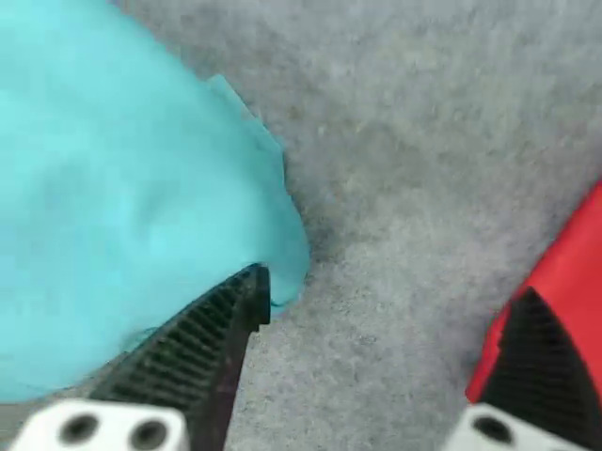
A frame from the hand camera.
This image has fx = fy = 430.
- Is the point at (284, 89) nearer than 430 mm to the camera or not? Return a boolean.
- True
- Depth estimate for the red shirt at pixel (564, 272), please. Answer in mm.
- 194 mm
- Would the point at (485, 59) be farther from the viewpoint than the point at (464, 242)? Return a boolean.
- False
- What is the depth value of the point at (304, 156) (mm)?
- 191 mm
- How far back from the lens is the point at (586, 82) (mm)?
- 177 mm
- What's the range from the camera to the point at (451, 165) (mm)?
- 190 mm
